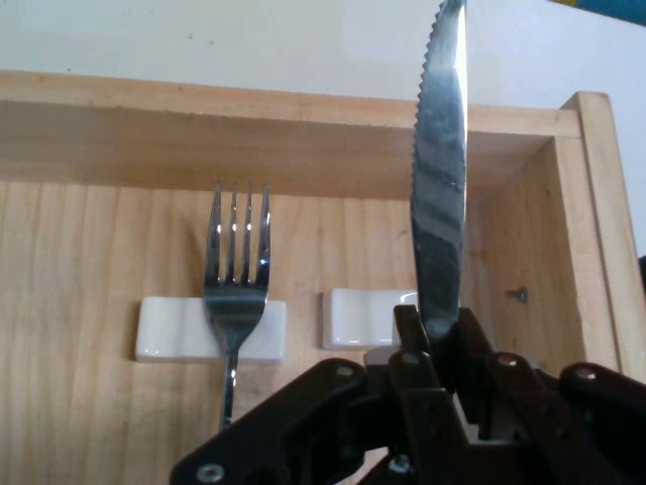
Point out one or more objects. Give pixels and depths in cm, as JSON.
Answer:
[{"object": "serrated knife", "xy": [442, 193], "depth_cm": 16.2}]

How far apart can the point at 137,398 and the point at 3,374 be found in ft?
0.225

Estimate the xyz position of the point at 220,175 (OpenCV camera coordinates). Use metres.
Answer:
(-0.058, -0.038, 0.345)

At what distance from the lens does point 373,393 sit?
5.38 inches

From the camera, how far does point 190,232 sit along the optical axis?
0.357m

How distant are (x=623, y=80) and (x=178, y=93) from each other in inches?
13.25

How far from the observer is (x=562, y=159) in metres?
0.303

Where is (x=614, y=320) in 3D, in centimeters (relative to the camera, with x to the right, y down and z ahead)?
(13.1, 3.6, 27.7)

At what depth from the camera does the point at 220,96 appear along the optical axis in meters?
0.286

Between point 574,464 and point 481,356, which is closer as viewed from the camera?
point 574,464

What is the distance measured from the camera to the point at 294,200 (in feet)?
1.225

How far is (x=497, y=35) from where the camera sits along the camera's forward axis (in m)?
0.451

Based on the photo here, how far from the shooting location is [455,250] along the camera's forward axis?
166mm

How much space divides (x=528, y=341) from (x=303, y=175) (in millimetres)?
151

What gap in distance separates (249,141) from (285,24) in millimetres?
153

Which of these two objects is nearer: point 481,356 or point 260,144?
point 481,356

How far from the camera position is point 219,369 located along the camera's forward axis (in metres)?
0.333

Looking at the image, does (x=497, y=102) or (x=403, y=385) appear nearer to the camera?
(x=403, y=385)
